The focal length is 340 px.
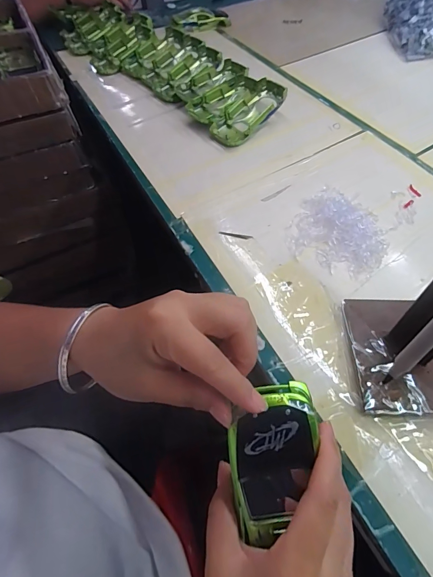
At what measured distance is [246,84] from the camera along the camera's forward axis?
19.87 inches

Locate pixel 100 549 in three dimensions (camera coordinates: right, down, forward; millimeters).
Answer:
(-93, 212, 357)

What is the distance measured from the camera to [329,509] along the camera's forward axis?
0.196 m

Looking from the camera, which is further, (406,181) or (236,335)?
(406,181)

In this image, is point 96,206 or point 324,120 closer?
point 324,120

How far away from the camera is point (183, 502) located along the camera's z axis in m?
0.543

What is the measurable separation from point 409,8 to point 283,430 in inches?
31.66

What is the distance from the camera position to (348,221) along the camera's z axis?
37.7cm

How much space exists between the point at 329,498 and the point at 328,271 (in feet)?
0.718

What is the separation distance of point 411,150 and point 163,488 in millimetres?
593

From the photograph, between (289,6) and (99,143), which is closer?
(99,143)

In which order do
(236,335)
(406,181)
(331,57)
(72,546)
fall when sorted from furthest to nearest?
(331,57), (406,181), (72,546), (236,335)

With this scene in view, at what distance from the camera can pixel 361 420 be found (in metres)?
0.294

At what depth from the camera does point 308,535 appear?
19.4cm

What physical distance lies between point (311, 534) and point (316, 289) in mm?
210

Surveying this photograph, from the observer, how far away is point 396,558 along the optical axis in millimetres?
259

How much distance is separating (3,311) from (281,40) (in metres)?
0.736

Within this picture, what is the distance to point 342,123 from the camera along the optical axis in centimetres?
47.7

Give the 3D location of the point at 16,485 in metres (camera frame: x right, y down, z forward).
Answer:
(-0.154, 0.147, 0.330)

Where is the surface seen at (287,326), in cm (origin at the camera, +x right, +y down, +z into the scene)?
(7.2, 3.1, 34.2)

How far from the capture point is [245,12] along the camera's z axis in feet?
2.339

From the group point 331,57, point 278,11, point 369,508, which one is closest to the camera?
point 369,508

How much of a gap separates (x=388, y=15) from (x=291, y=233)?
0.640 metres
